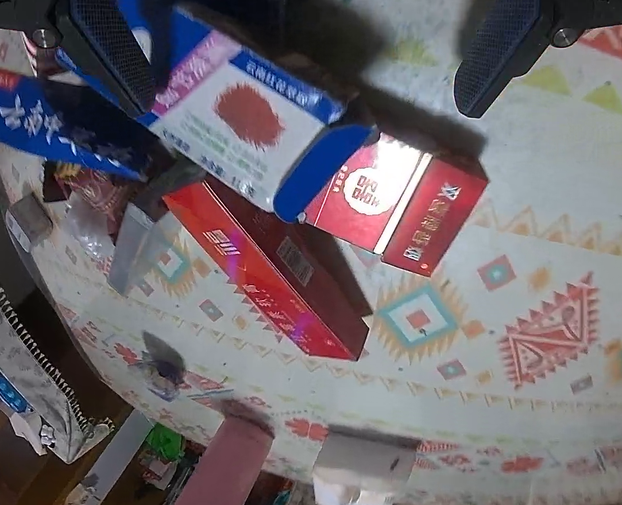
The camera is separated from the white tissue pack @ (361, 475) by 28.9 cm.
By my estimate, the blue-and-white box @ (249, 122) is 10.6 cm from the camera.
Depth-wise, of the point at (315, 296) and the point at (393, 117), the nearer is the point at (393, 117).
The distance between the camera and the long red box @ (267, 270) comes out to 16.3 cm.
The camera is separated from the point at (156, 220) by 15.6 cm.
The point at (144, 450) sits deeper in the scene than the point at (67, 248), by 236.6 cm.
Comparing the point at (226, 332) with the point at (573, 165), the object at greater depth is the point at (226, 332).
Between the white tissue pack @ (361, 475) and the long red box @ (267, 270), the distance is 25.2 cm.
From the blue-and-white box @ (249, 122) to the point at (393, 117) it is 6.9 cm.
